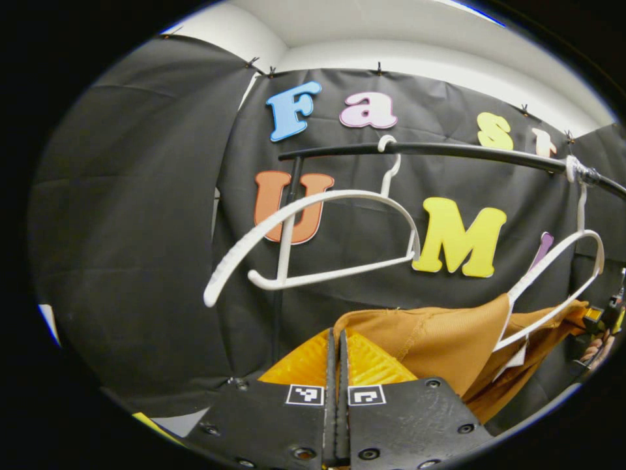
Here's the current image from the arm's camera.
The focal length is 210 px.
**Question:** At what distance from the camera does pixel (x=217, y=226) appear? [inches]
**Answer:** 31.0 in

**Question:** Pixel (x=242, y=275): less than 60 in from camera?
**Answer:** Yes

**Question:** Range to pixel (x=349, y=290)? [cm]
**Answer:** 67.2 cm

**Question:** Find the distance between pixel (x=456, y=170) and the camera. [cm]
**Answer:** 56.2 cm

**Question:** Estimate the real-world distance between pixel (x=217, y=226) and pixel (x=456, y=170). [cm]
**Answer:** 93.3 cm

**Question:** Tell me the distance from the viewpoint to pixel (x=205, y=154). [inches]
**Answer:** 25.1 in

